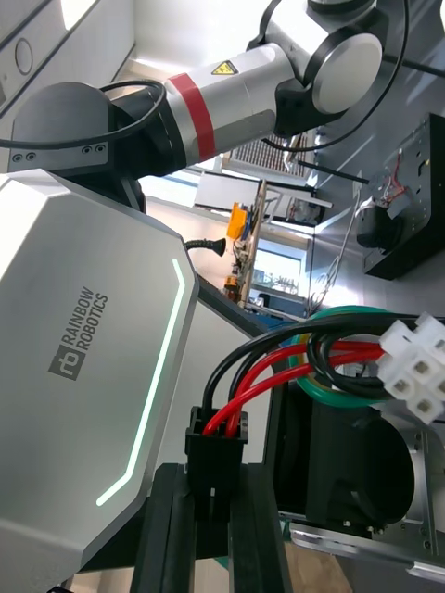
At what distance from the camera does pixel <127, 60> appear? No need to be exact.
It's about 13 ft away.
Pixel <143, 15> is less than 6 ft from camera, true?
No
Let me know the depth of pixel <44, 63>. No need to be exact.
Maybe 9 ft.
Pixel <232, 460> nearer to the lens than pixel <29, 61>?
Yes
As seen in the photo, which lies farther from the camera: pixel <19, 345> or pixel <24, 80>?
Pixel <24, 80> is deeper.
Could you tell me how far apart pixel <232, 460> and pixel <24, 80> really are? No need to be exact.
11 ft or so.
